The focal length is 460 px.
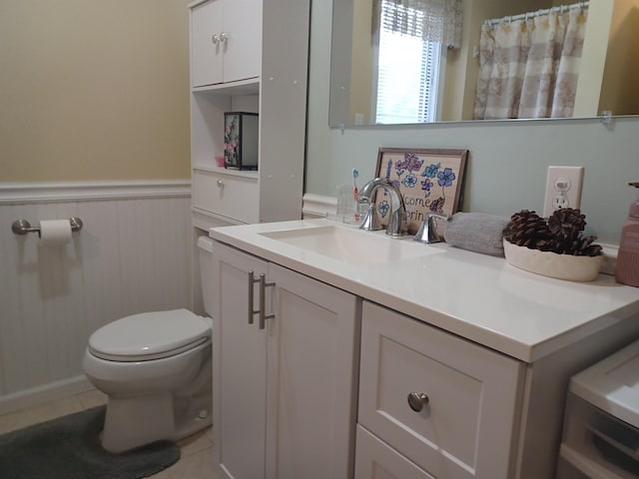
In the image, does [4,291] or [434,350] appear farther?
[4,291]

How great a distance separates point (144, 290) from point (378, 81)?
4.53ft

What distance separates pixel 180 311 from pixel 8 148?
87 centimetres

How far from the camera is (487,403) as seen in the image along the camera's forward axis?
655 mm

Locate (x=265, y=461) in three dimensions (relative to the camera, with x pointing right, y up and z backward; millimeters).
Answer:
(-141, -576, -1205)

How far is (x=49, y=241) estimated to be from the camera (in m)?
1.77

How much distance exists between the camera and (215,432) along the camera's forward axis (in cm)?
147

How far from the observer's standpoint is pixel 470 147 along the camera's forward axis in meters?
1.22

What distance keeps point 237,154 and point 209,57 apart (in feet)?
1.29

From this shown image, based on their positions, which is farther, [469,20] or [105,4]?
[105,4]

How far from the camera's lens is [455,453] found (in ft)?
2.34

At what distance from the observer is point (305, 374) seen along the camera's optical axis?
1025mm

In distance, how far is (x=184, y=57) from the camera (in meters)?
2.04

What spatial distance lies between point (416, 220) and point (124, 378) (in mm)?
1064

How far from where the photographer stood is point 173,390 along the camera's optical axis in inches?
67.0

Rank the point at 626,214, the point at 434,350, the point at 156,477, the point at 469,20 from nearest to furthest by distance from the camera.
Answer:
the point at 434,350 < the point at 626,214 < the point at 469,20 < the point at 156,477

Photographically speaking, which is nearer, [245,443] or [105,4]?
[245,443]

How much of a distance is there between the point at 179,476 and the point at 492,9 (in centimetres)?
170

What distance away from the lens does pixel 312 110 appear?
1.68m

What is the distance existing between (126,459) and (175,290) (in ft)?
2.60

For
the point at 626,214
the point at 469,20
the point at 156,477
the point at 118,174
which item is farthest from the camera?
the point at 118,174

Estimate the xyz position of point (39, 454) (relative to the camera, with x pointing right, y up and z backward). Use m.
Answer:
(-0.96, -0.74, -1.60)

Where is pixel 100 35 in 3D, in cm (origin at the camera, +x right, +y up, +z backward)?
(-86, 80, -183)
